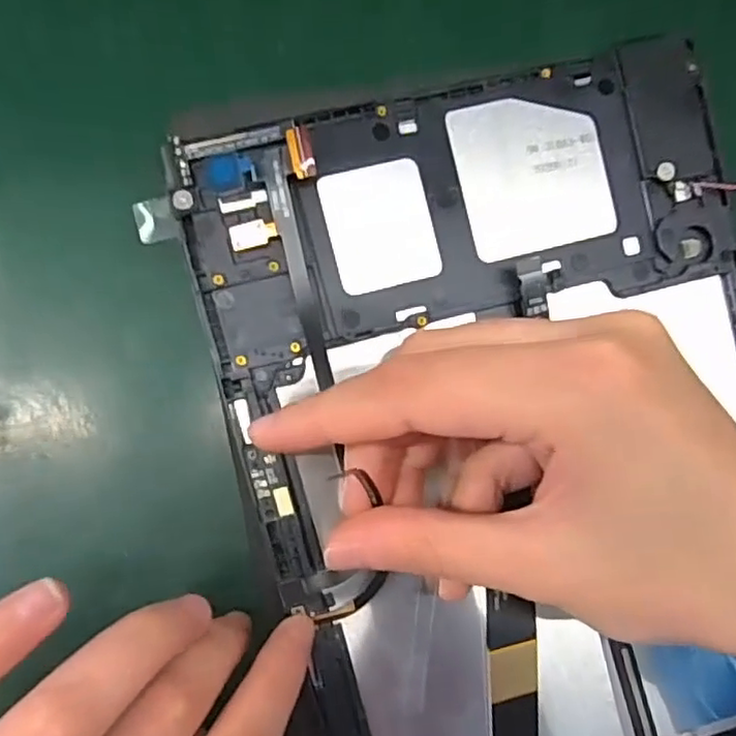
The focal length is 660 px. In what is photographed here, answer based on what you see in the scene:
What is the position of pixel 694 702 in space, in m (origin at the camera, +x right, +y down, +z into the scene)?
(0.099, 0.101, 0.180)

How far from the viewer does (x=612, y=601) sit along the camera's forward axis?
0.136m

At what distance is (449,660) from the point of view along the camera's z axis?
178 millimetres

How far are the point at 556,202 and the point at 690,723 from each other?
159mm

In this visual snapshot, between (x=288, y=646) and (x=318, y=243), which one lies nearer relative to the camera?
(x=288, y=646)

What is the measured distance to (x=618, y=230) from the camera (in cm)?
19.5

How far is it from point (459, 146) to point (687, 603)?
13.3 cm

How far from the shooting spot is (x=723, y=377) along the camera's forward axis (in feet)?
0.656

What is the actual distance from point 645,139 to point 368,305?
92mm

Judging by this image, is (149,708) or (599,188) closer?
(149,708)

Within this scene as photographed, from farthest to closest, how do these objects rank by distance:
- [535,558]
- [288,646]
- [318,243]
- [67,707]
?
[318,243], [288,646], [535,558], [67,707]

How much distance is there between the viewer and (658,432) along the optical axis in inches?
4.99

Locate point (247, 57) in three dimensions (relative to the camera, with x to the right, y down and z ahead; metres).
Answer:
(-0.048, -0.125, 0.304)

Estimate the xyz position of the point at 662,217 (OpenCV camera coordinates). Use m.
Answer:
(0.085, -0.041, 0.194)

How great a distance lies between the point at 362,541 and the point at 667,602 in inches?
2.81

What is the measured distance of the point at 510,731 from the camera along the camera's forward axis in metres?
0.177

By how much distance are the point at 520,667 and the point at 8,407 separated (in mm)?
167

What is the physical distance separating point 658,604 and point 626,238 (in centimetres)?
10.7

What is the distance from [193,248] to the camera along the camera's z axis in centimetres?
18.5

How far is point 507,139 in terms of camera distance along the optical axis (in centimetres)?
19.5

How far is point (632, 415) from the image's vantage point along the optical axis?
12.6 cm

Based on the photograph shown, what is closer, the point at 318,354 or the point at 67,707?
the point at 67,707

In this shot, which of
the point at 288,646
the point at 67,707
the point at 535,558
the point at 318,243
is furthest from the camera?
the point at 318,243
